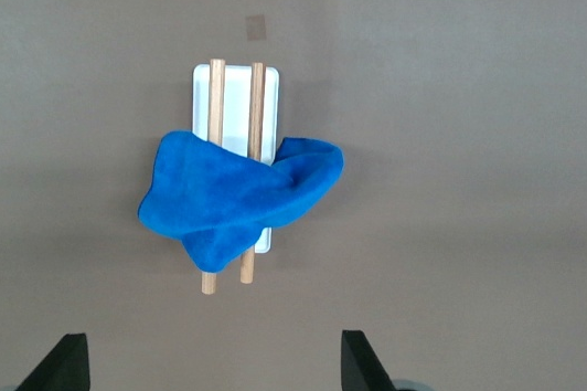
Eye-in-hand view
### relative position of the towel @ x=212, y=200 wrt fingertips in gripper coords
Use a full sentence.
In the end effector's own frame, reaching the towel takes a move of 2.0 centimeters left, 2.0 centimeters up and 24.4 centimeters forward.

